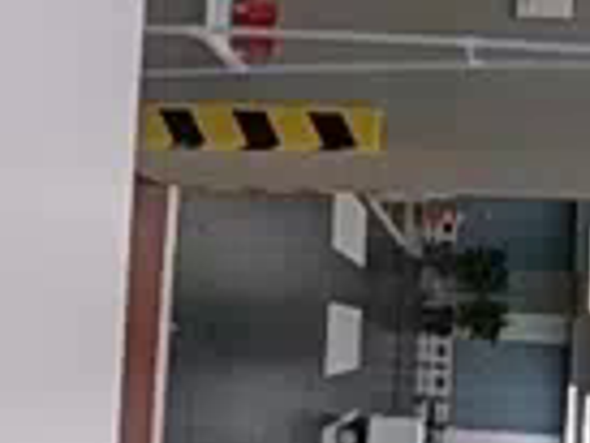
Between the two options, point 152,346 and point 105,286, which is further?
point 152,346

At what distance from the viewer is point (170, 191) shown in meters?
3.219

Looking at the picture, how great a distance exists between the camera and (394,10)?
2.272 meters

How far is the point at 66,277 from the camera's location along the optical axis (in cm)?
54.9

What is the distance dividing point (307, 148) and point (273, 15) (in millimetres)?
327

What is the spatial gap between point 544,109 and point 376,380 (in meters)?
7.856

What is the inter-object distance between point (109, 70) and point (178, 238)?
2785 millimetres

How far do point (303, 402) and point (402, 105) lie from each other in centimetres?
393.9

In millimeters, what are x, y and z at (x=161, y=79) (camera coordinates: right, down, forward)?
(-337, -354, 2351)

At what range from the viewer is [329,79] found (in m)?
2.284

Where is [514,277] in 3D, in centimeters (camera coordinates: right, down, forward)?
(343.7, 89.3, 1476.2)

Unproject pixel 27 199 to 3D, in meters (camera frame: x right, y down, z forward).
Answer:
(-0.145, -0.011, 0.503)

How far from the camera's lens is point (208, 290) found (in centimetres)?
377.9

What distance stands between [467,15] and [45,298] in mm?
1873

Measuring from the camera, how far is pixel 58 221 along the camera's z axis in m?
0.539

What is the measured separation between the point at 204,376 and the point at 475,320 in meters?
11.535

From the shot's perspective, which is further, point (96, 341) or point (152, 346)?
point (152, 346)

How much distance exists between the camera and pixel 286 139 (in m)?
2.296

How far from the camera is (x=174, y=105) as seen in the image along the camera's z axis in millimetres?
2344

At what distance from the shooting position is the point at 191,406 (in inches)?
139.70
